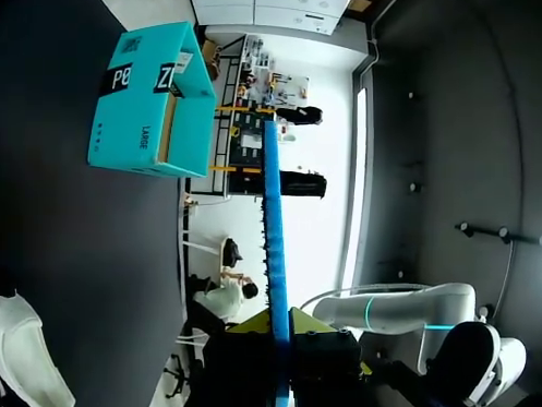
1. how far away is the surface at x=243, y=105 from the camera in this shot
A) 42.0 feet
B) 8.8 feet
C) 19.2 feet
B) 8.8 feet
2. Tell me the distance from the viewpoint to the surface at x=308, y=103.
A) 10.7 feet
B) 22.0 feet
A) 10.7 feet
3. Estimate the distance that separates the surface at x=308, y=103 and the surface at x=455, y=110.
A) 3.3 feet
B) 7.0 feet
C) 14.7 feet
B) 7.0 feet
4. Seen from the camera, which is farther off, the surface at x=364, y=83 or the surface at x=455, y=110?
A) the surface at x=364, y=83
B) the surface at x=455, y=110
A) the surface at x=364, y=83
